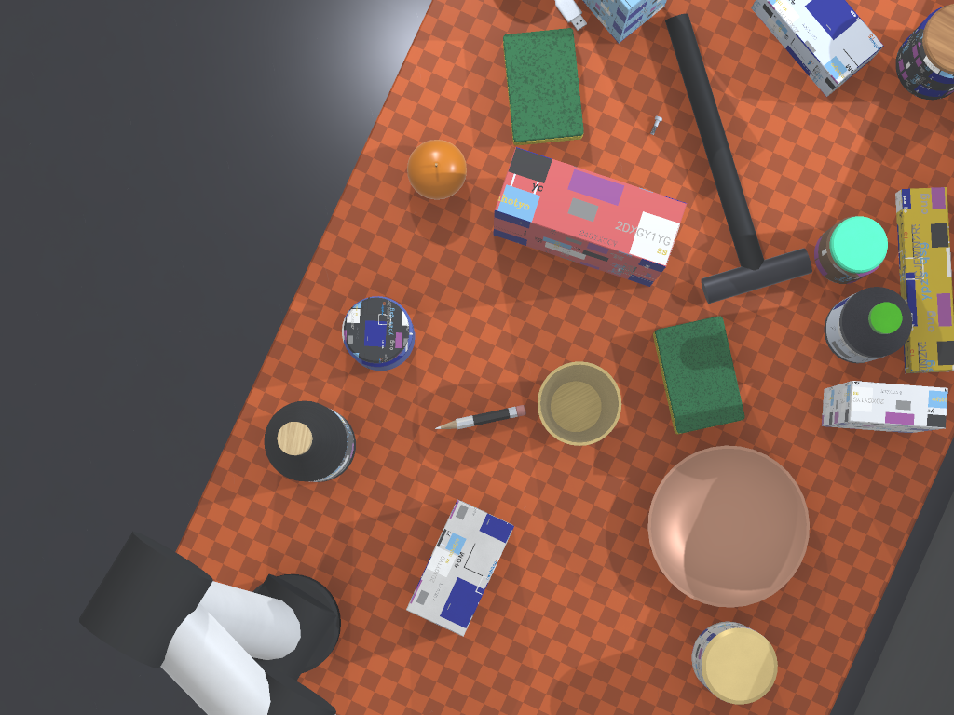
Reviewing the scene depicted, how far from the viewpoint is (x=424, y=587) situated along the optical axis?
2208 mm

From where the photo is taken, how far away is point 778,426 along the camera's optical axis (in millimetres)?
2298

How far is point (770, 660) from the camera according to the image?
7.136 ft

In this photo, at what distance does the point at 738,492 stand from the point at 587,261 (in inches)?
11.15

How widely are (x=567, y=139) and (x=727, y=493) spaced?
39.8 centimetres

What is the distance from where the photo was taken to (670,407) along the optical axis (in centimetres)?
228.3

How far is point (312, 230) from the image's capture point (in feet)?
10.544

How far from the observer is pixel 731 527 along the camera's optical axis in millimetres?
2288

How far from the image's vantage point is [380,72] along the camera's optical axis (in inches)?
127.04

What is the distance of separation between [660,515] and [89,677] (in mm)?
1199

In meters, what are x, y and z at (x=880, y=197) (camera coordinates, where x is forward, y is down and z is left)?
(2.312, -0.164, -0.415)

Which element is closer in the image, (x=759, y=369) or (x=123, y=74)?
(x=759, y=369)

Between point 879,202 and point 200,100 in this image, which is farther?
point 200,100

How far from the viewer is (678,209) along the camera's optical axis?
210.6 cm

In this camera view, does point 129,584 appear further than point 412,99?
No

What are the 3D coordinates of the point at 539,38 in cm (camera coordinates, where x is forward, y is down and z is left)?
(229.2, -32.5, -6.4)

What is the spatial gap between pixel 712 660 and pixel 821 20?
0.644 meters

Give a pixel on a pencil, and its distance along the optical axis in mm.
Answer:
[485, 418], 2290 mm
